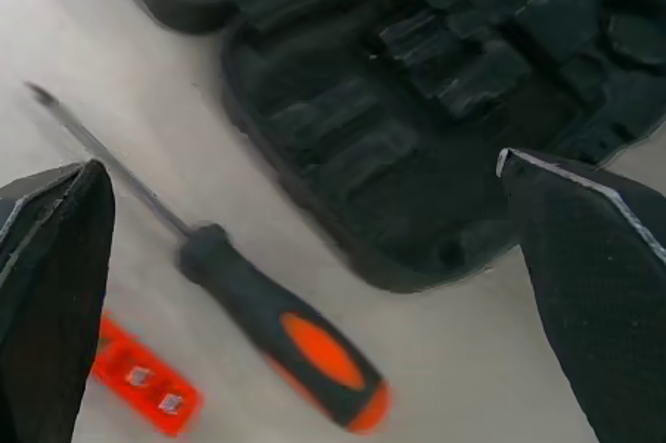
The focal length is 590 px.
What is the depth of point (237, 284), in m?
0.21
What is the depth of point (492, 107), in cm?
26.4
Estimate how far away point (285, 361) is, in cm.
20.6
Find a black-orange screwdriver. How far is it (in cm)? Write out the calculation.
Position in the image: (293, 334)
Opposite edges: (185, 274), (223, 231)
Span in pixels = sqrt((223 - 185)**2 + (274 - 231)**2) = 57 px
True span ~ 2.1 cm
Distance = focal length * true span / span in pixels = 590 * 2.1 / 57 = 21.7 cm
